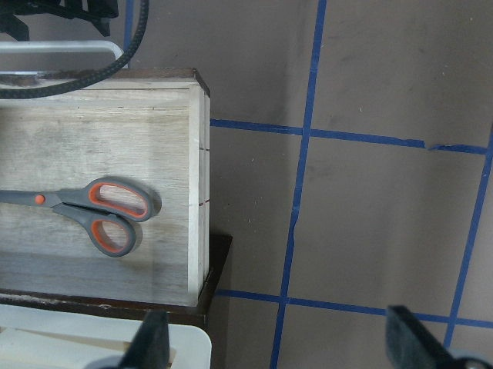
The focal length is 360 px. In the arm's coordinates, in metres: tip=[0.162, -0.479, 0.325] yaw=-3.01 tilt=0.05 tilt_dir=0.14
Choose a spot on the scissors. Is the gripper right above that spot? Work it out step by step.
Scissors: pixel (103, 207)
Going straight down, the gripper lands at: (271, 202)
Gap right in the image ≈ -0.173 m
Gap up in the image ≈ 0.018 m
Image right, in the arm's axes = (cos(yaw), sin(yaw)) = (cos(-3.01), sin(-3.01)) = (-0.991, -0.131)
Image up, in the arm's axes = (-sin(yaw), cos(yaw)) = (0.131, -0.991)
Move = gap right · image right + gap up · image up = -0.173 · (-0.991, -0.131) + 0.018 · (0.131, -0.991) = (0.174, 0.005) m
New position = tip + move = (0.162, -0.479) + (0.174, 0.005) = (0.336, -0.474) m
Length of the move = √(0.174² + 0.005²) = 0.174 m
Lined up (within 0.02 m)? 0.174 ≥ 0.02, so no
